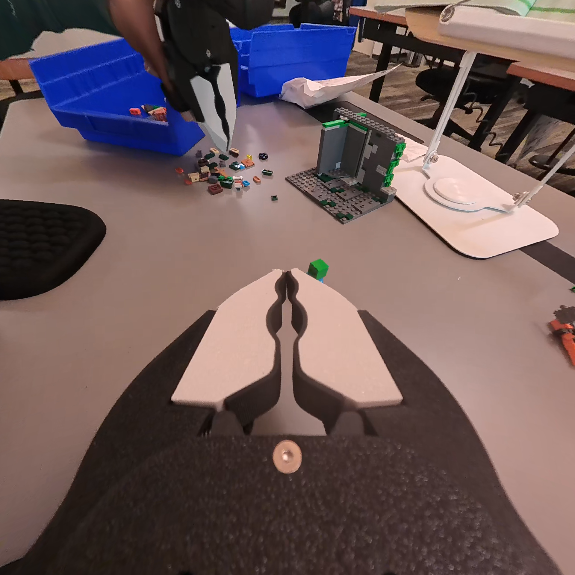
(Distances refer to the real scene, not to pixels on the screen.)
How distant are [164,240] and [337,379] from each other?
10.70 inches

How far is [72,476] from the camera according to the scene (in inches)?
5.84

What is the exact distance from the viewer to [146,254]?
26.3 cm

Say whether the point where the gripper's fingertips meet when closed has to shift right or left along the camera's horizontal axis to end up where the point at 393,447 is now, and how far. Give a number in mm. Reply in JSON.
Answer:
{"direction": "right", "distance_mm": 22}

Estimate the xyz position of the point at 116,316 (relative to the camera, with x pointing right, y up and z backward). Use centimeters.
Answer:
(-15.3, -2.6, -21.6)

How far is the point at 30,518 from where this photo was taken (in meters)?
0.14

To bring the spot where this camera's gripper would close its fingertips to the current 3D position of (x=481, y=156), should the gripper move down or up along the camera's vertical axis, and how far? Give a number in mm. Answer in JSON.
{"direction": "up", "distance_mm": 230}

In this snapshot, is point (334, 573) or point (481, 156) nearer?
point (334, 573)

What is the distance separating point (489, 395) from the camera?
0.19m

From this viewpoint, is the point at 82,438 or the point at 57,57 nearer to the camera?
the point at 82,438

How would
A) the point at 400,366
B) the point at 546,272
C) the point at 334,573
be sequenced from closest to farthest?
the point at 334,573 → the point at 400,366 → the point at 546,272

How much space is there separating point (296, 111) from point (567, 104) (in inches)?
54.23

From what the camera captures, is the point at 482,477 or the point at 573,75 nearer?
the point at 482,477

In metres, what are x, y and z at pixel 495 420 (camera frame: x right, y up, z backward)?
(0.152, -0.097, -0.176)

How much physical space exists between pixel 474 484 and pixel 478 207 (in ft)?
1.27

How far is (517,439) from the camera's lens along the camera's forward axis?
0.555 feet

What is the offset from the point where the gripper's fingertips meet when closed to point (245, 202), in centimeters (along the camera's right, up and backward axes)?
(-5.7, 10.7, -18.4)

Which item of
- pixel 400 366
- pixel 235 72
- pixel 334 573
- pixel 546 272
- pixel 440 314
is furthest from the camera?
pixel 235 72

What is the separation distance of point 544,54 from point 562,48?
0.048 feet

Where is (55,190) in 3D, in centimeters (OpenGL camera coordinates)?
(-31.6, 13.2, -32.8)

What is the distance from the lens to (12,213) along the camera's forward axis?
265 mm

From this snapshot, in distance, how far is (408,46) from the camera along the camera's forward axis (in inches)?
60.13

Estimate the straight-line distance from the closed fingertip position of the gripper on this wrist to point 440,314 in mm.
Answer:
173

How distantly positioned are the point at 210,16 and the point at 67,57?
30.8cm

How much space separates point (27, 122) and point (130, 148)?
23.9 centimetres

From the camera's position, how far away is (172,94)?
0.923 ft

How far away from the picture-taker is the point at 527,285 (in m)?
0.26
